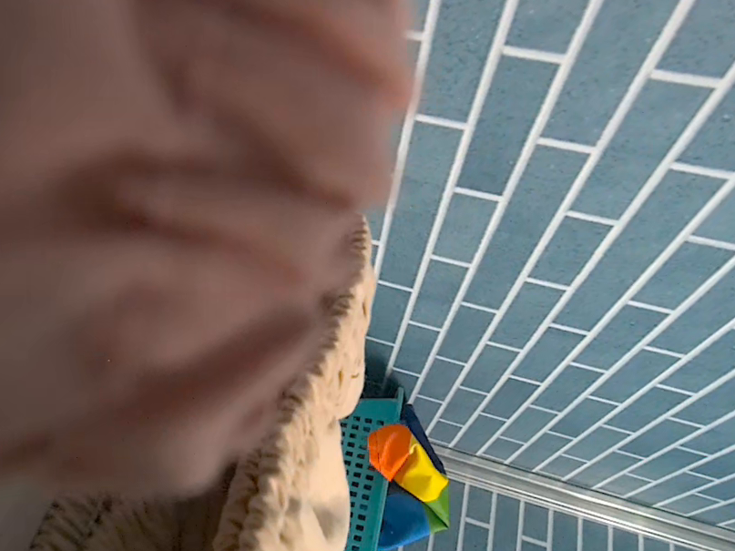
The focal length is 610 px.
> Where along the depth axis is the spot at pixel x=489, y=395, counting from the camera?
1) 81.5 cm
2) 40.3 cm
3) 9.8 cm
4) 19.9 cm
1
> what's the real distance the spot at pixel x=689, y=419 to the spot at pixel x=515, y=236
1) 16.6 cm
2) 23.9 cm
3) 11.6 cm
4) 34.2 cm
4
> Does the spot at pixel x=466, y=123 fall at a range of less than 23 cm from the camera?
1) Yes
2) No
2
